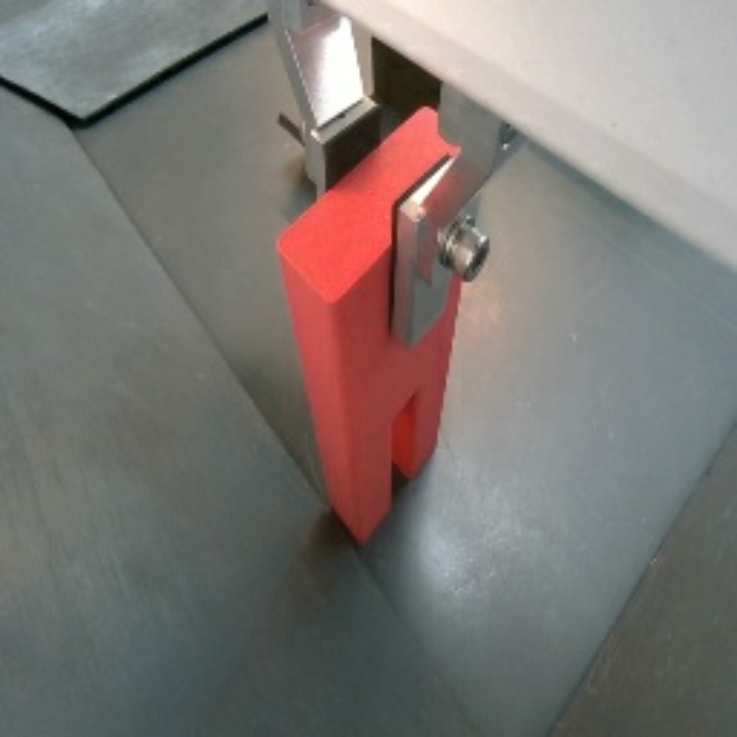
What distance separates the point at x=522, y=47 from the camera? No need to be exact.
3 inches

How far does the camera sit from the point at x=502, y=303? No need to be exact.
12 inches

Range to the point at x=133, y=611? No need to be exact.
6 inches

The point at x=96, y=585 is how far from the camera? No need to be exact.
6 inches

Compare the depth of the point at x=407, y=666 and the point at x=47, y=211; which is closer to the camera?
The point at x=407, y=666

Give me the depth of the point at x=231, y=41. No need to be exact.
19 inches

